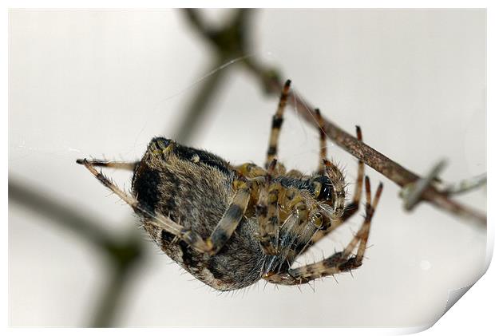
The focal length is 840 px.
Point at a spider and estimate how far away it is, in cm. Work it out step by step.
Location: (242, 211)
Edge pixels: (77, 161), (369, 231)
Size in pixels = √((369 − 77)² + (231 − 161)²) = 300 px
Physical size ≈ 2.1 cm
Depth = focal length × physical size / size in pixels = 840 × 2.1 / 300 = 5.9 cm
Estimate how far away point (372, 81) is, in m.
0.070
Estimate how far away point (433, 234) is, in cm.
6.6
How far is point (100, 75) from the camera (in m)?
0.068
